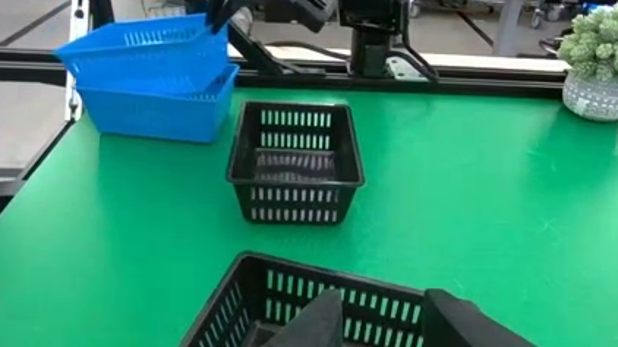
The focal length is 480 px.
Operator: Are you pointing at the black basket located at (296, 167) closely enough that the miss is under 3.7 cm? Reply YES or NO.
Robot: NO.
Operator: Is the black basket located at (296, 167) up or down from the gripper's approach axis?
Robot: Down.
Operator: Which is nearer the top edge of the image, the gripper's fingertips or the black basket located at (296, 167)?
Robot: The black basket located at (296, 167).
